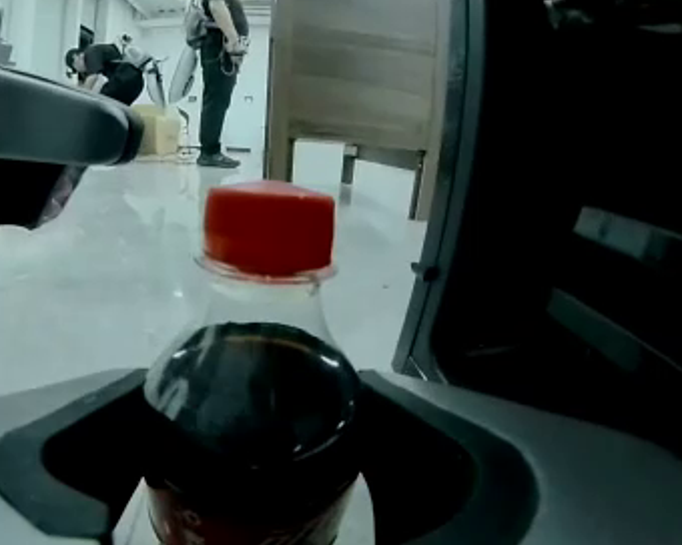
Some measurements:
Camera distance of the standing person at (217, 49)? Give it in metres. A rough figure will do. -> Close to 1.60 m.
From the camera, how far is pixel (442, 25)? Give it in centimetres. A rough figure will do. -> Roughly 66 cm.
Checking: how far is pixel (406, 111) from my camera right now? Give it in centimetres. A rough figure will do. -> 73 cm or so.
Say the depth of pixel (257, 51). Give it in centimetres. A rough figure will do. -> Pixel (257, 51) sits about 457 cm away.
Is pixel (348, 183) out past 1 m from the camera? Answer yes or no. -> yes
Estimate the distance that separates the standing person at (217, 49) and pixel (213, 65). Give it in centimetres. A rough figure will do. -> Estimated: 12 cm.
